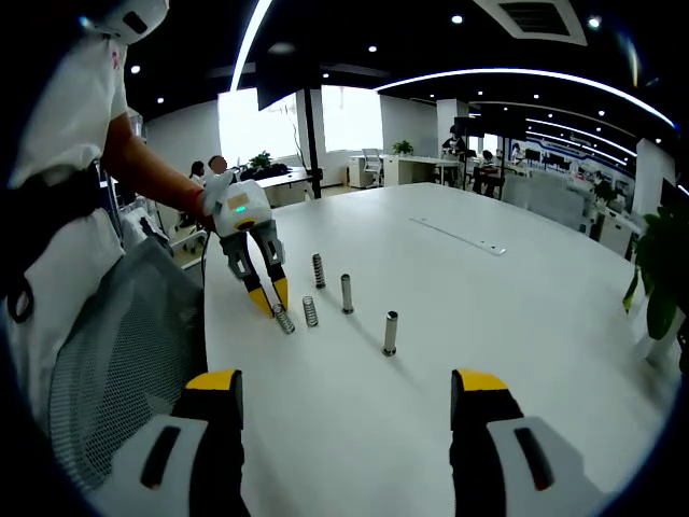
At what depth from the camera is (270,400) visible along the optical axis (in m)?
0.198

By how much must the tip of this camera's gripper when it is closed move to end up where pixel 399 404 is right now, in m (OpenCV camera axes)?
(0.047, 0.072, 0.064)

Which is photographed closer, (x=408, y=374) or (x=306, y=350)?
(x=408, y=374)

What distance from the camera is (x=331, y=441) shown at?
160mm

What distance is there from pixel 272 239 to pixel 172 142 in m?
4.780

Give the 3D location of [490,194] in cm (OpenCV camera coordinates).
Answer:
(285.6, -147.1, 375.4)

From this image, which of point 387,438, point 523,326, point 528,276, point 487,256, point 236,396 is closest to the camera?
point 236,396

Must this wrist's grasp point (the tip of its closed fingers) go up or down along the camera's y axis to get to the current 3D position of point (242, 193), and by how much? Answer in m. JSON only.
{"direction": "up", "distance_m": 0.150}

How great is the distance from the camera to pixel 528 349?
0.213m

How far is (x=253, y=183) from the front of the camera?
265mm

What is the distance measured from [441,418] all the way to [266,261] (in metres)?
0.295

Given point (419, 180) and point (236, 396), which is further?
point (419, 180)

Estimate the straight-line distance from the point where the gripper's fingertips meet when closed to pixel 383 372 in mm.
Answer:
118

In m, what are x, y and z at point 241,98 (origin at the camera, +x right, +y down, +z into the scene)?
(-2.083, -3.306, 3.161)

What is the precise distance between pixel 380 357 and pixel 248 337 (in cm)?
17.6

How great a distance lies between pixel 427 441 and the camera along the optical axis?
0.150m

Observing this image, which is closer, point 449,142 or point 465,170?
point 465,170

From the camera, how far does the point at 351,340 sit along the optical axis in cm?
27.0

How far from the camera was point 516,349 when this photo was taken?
0.219 metres

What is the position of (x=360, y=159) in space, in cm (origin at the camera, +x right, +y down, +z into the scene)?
(25.4, -230.4, 448.1)

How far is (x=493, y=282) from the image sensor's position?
0.347 metres

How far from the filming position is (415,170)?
12.464 feet

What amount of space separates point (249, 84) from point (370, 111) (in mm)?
2895

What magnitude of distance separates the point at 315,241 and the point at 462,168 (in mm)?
4134

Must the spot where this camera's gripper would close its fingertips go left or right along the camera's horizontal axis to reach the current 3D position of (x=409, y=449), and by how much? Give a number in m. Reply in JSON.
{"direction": "right", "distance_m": 0.050}

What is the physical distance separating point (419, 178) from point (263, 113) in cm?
333.3

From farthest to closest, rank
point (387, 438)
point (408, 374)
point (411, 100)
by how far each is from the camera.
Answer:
point (411, 100) > point (408, 374) > point (387, 438)
